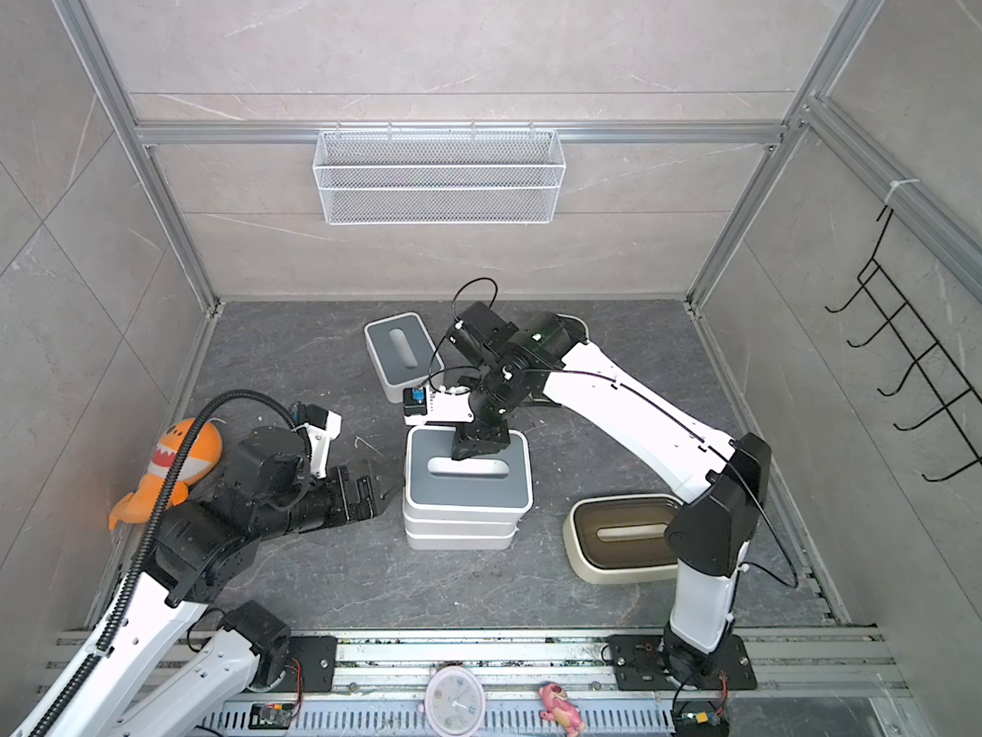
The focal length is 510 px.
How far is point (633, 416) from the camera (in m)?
0.500
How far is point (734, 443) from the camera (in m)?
0.483
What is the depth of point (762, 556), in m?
0.857
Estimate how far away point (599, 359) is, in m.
0.543
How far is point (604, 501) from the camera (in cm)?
86.0
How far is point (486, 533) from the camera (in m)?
0.816
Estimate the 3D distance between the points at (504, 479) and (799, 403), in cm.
63.9
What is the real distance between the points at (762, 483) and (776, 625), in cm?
48.5
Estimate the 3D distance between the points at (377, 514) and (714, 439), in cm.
35.8
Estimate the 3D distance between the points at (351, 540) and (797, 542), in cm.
79.2
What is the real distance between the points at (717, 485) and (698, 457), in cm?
2.8
